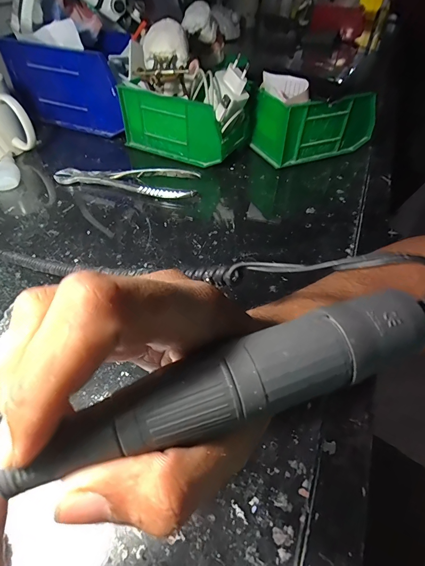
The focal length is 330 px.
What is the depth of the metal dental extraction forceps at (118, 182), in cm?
44.4
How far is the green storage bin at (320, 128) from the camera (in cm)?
50.1
